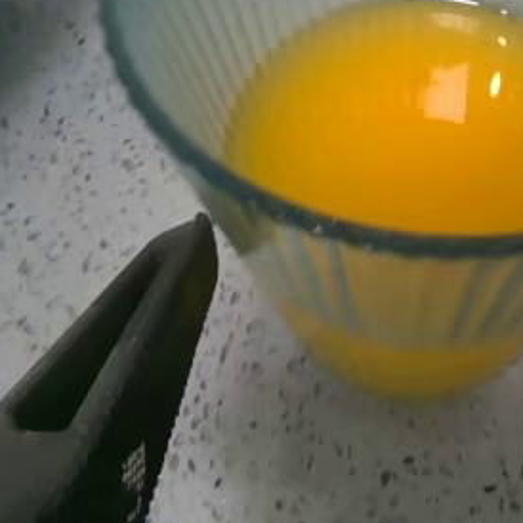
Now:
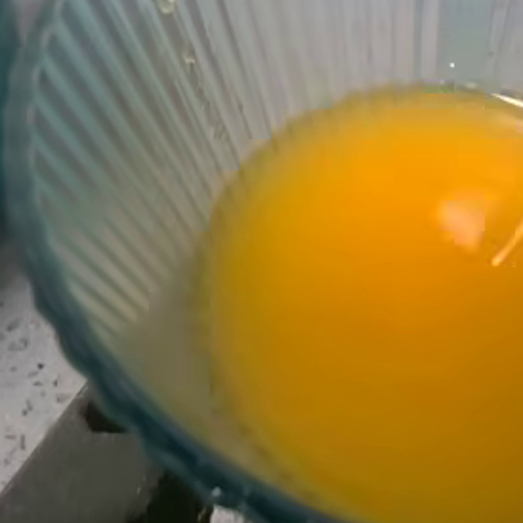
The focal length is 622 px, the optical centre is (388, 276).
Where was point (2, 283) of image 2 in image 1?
out of view
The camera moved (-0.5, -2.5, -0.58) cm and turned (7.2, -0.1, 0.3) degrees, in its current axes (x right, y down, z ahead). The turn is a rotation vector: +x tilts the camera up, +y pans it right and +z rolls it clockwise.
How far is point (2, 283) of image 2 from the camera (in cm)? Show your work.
Match in image 1: out of view, so can't triangulate
Estimated depth ≈ 20.4 cm
